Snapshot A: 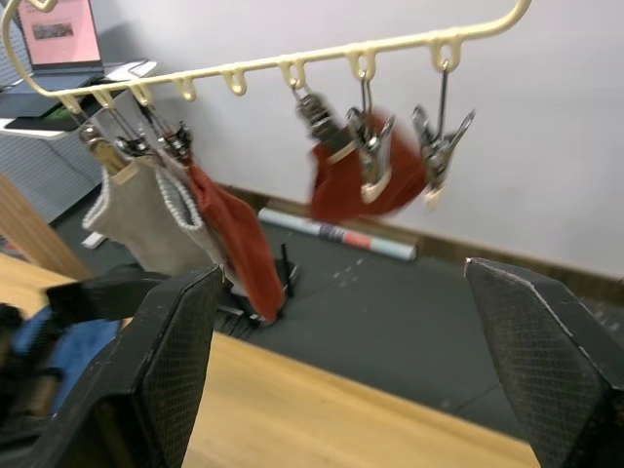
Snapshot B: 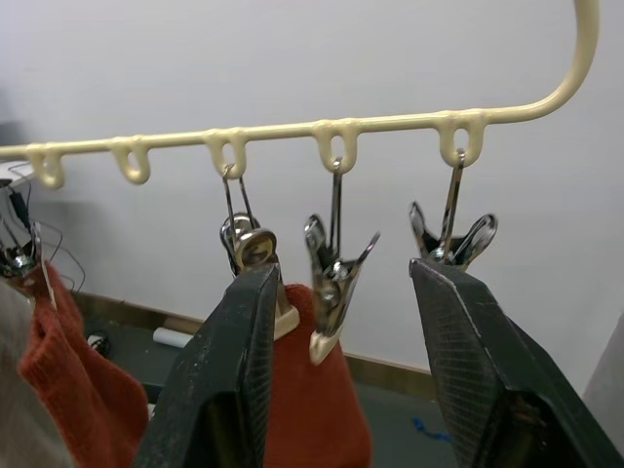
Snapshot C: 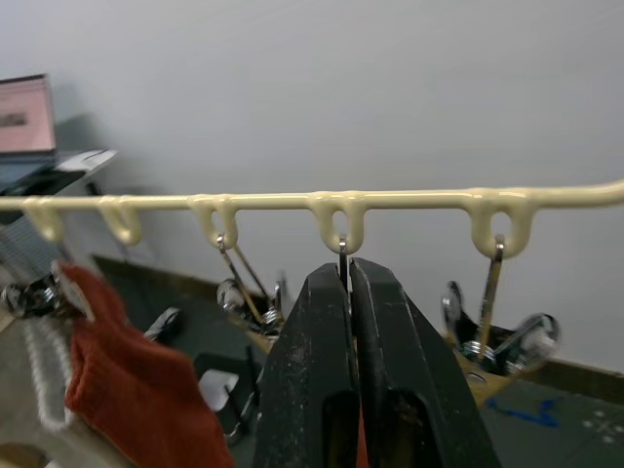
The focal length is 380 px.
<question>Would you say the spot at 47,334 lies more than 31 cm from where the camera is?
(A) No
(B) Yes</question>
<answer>A</answer>
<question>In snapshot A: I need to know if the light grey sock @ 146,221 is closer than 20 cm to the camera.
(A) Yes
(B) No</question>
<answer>B</answer>
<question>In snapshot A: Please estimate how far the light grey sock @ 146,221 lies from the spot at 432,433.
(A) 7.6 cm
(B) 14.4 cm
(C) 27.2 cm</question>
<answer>C</answer>
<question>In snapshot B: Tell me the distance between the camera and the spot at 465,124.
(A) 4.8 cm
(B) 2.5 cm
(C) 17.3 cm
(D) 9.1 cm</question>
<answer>C</answer>
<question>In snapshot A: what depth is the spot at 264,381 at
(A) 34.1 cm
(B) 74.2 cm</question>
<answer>A</answer>
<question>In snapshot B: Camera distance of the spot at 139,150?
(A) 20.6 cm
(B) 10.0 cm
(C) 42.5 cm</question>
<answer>A</answer>
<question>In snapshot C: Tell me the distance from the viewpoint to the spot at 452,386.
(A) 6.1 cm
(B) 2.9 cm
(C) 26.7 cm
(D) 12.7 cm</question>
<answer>A</answer>
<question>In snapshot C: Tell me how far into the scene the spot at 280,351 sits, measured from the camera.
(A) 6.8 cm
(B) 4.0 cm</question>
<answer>A</answer>
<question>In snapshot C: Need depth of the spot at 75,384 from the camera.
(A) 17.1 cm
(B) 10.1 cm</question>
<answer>A</answer>
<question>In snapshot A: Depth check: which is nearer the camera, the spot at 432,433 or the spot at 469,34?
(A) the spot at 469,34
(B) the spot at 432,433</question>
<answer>A</answer>
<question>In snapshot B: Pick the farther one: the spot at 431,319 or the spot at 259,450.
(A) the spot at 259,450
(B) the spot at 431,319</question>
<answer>B</answer>
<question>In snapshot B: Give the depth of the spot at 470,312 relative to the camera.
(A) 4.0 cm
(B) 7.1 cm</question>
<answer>B</answer>
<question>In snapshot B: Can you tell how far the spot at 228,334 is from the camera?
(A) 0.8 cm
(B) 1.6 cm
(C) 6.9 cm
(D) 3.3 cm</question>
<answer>C</answer>
